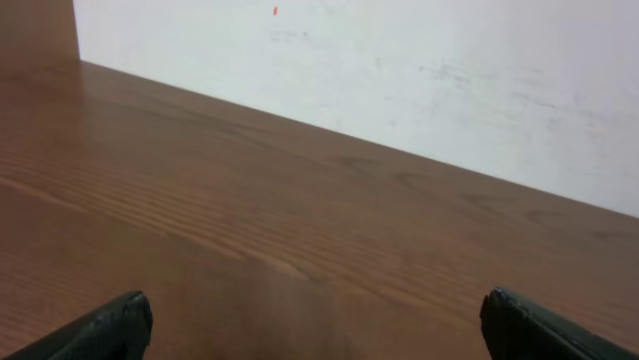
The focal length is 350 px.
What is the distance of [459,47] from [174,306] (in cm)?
49.7

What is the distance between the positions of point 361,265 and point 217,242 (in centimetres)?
14.0

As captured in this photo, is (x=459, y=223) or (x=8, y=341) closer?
(x=8, y=341)

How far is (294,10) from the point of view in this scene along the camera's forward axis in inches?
20.78

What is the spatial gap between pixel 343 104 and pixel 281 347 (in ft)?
1.358

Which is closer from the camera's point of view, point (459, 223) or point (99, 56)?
point (459, 223)

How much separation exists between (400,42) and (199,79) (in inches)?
13.35

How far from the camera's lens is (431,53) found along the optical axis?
52.4 cm

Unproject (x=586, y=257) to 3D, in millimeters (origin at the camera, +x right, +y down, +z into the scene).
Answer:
(349, 102, 454)

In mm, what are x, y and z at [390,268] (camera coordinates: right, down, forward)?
(71, 89, 352)

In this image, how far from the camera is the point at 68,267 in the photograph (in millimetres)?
268

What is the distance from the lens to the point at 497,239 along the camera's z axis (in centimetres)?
44.4

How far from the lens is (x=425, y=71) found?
53.7 centimetres

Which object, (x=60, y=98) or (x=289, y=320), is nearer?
(x=289, y=320)

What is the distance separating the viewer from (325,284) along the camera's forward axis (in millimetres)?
316

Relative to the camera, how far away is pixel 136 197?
353 millimetres

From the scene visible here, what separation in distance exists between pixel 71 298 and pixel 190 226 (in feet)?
0.367

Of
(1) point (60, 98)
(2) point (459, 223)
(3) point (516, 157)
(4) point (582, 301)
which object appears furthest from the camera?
(3) point (516, 157)

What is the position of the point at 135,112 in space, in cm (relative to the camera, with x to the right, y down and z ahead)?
(-26.5, -9.6, 50.2)

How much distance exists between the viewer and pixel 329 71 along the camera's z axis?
1.836 feet

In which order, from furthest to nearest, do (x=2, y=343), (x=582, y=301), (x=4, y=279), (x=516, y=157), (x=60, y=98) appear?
(x=516, y=157) > (x=60, y=98) > (x=582, y=301) > (x=4, y=279) > (x=2, y=343)

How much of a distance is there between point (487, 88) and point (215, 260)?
1.523ft

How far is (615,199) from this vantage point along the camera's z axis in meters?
0.580
